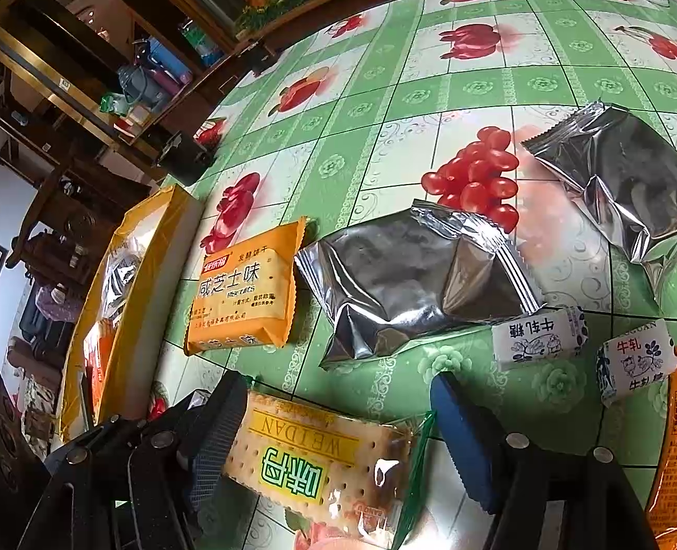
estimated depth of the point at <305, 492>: 4.2 inches.
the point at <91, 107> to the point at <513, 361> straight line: 94.8 inches.
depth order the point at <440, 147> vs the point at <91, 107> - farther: The point at <91, 107>.
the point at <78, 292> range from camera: 94.1 inches.
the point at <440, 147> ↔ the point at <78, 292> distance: 136.0 inches.
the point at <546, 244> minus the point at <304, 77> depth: -9.5 inches.
